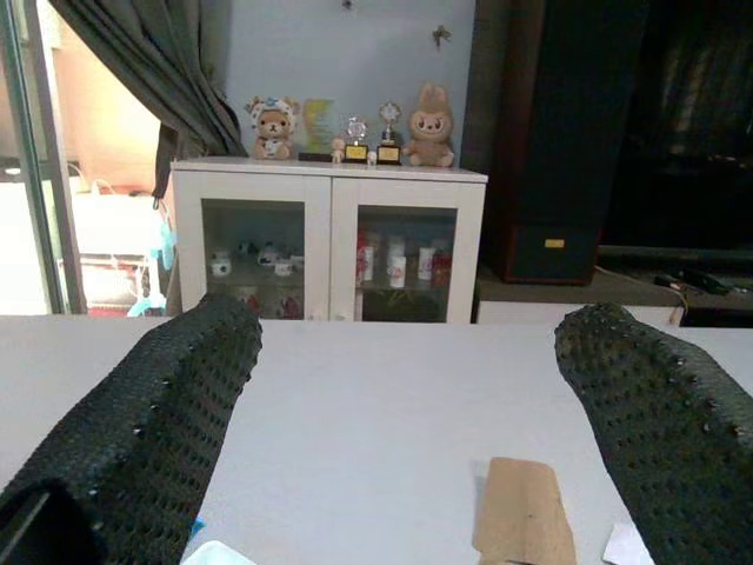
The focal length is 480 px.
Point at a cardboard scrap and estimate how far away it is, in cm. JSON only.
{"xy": [518, 512], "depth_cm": 32.9}
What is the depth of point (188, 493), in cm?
7.1
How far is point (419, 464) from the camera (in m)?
0.378
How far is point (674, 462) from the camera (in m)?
0.070
